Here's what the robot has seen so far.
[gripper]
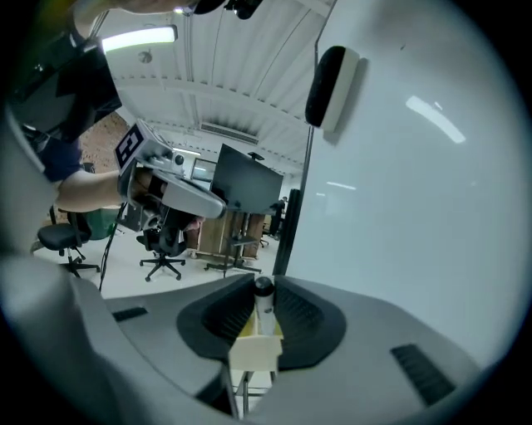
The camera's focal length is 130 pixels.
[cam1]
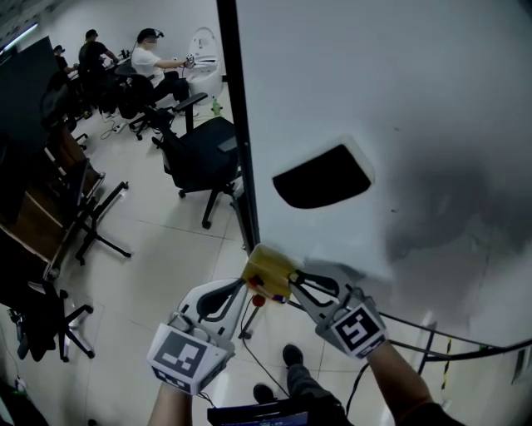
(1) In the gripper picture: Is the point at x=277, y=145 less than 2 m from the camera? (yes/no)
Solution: no
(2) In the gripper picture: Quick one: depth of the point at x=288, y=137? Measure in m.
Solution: 2.84 m
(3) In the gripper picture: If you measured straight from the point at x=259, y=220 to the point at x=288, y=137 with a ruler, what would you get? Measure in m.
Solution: 2.25 m
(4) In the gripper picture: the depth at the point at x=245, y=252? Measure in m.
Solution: 2.08 m
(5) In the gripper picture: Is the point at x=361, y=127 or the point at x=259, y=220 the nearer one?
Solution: the point at x=361, y=127
